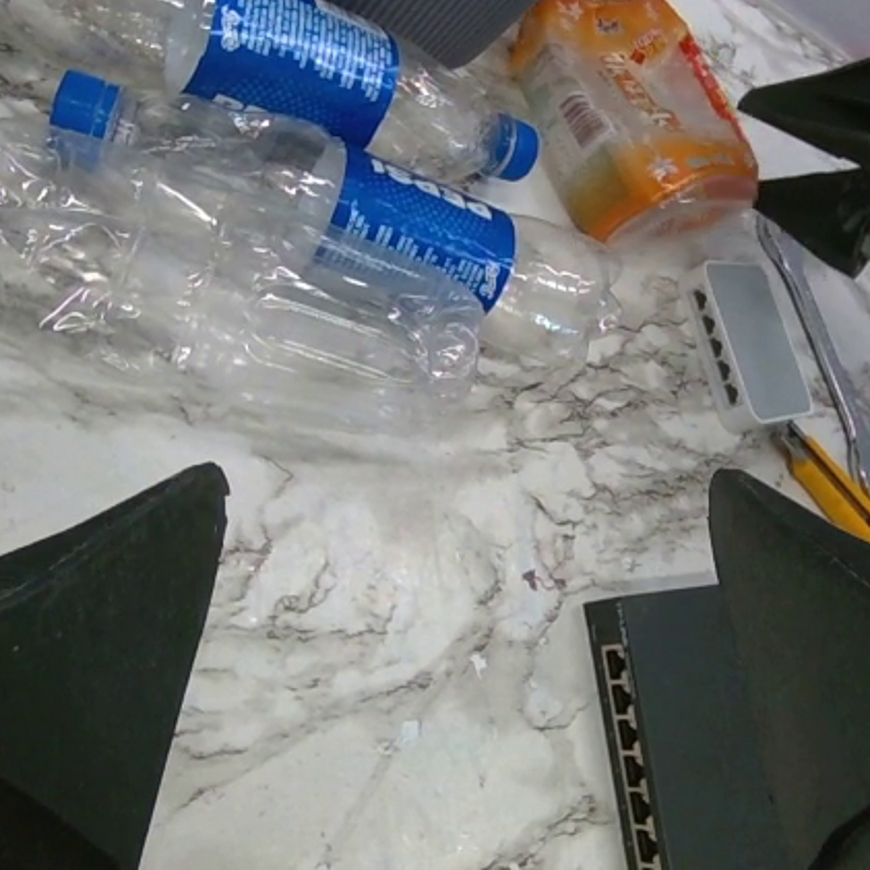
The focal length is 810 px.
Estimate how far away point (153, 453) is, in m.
0.279
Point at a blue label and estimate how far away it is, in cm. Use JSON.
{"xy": [292, 54], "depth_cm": 30.9}
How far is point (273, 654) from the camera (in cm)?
28.1
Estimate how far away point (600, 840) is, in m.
0.336
